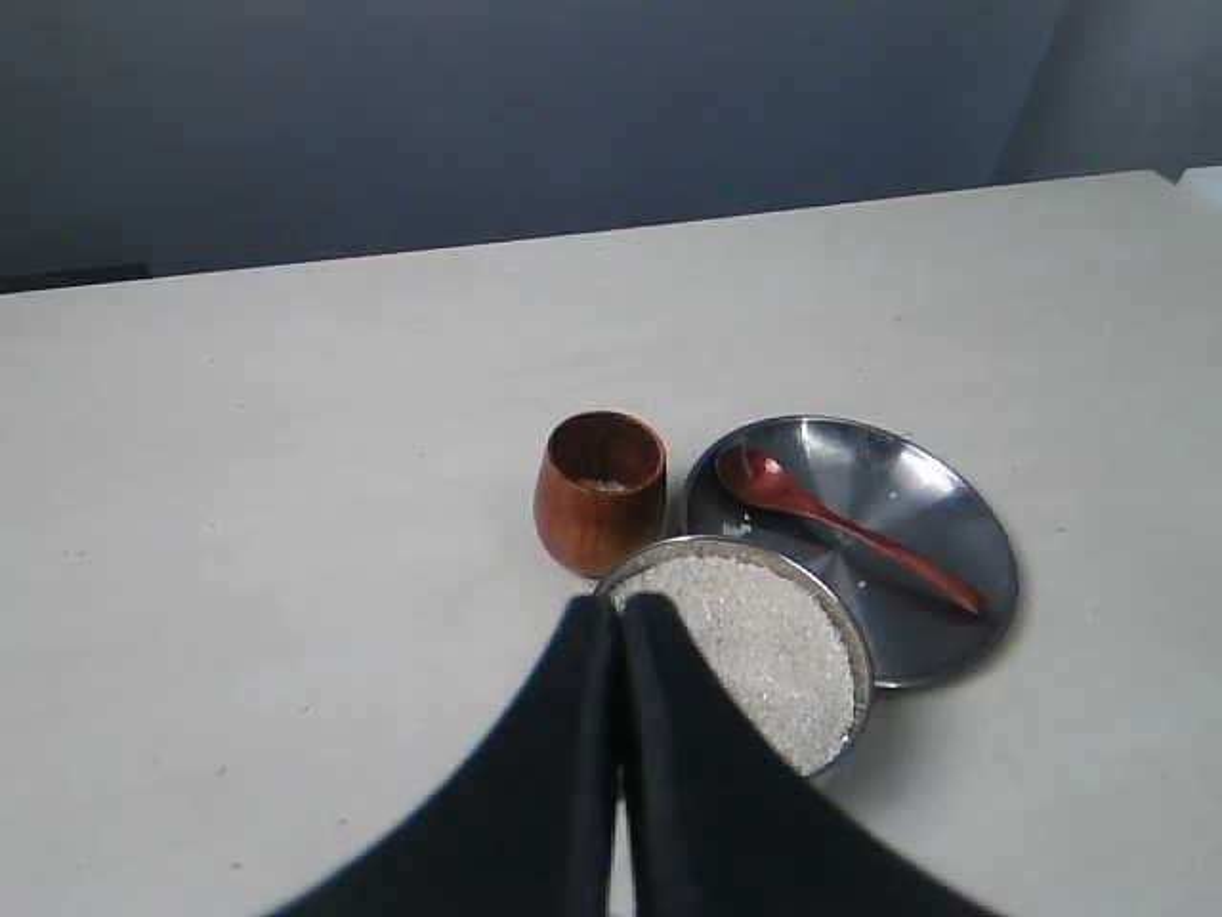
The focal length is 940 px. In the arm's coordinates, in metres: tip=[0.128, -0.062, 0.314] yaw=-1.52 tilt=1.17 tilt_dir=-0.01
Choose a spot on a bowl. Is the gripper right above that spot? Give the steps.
Bowl: pixel (854, 656)
Where the gripper would land: below the picture
Offset right in the picture: about 0.155 m
Offset up in the picture: about 0.183 m
Picture right, in the arm's axes = (cos(yaw), sin(yaw)) = (cos(-1.52), sin(-1.52)) = (0.051, -0.999)
Picture up, in the arm's axes = (-sin(yaw), cos(yaw)) = (0.999, 0.051)
Move = offset right * picture right + offset up * picture up = 0.155 * (0.051, -0.999) + 0.183 * (0.999, 0.051) = (0.191, -0.146) m
Goal = tip + move = (0.128, -0.062) + (0.191, -0.146) = (0.319, -0.208) m
Length of the move = sqrt(0.191^2 + (-0.146)^2) = 0.240 m
Lined up (within 0.02 m)? 0.240 >= 0.02, so no
